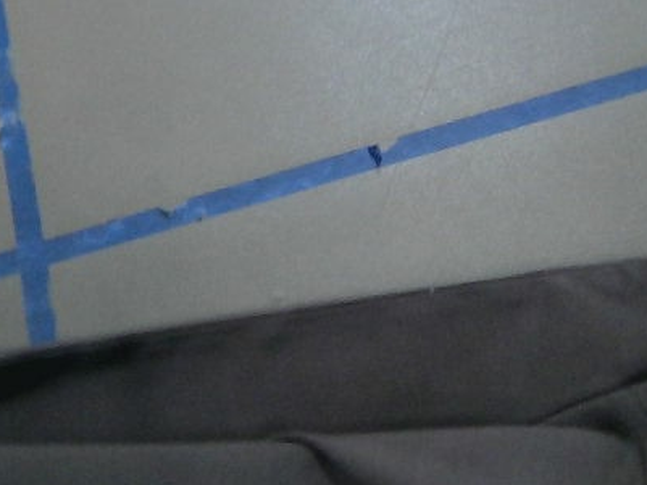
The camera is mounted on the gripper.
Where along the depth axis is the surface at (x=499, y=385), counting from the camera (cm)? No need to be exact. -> The surface at (x=499, y=385) lies at roughly 23 cm from the camera.
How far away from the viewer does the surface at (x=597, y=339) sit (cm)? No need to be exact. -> From the lens, the surface at (x=597, y=339) is about 24 cm away.
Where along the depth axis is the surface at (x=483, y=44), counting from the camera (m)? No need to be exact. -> The surface at (x=483, y=44) lies at roughly 0.29 m from the camera.
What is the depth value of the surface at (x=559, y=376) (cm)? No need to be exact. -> Along the camera's viewing axis, the surface at (x=559, y=376) is 23 cm out.
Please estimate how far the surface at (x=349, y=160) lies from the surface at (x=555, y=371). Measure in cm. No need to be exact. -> A string stretched from the surface at (x=349, y=160) to the surface at (x=555, y=371) would measure 10 cm.
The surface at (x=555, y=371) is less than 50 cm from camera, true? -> Yes.
